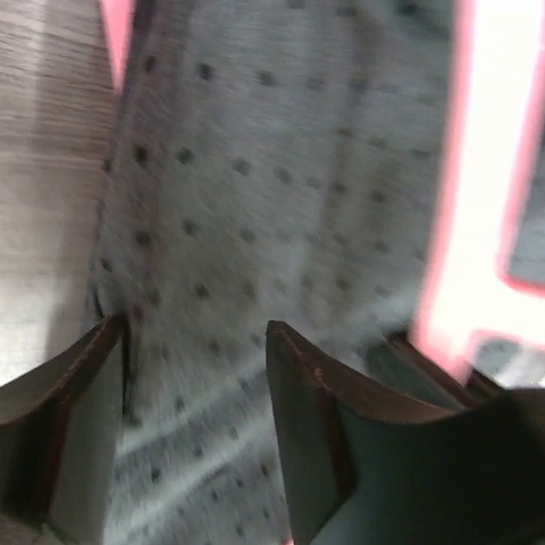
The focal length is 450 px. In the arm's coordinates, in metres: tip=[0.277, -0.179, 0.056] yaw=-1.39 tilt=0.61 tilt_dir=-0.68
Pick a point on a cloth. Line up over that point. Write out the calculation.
Cloth: pixel (275, 164)
Spot straight below the gripper: (160, 289)
Offset right in the picture ≈ 0.050 m
Offset up in the picture ≈ 0.043 m
Picture right, in the arm's axes = (cos(yaw), sin(yaw)) = (cos(-1.39), sin(-1.39)) = (0.180, -0.984)
Picture up, in the arm's axes = (-sin(yaw), cos(yaw)) = (0.984, 0.180)
Move = offset right × picture right + offset up × picture up = 0.050 × (0.180, -0.984) + 0.043 × (0.984, 0.180) = (0.051, -0.041) m
Goal = tip + move = (0.277, -0.179) + (0.051, -0.041) = (0.328, -0.220) m
Distance to move = √(0.051² + (-0.041)²) = 0.065 m
Already lined up (within 0.02 m)? 0.065 ≥ 0.02, so no
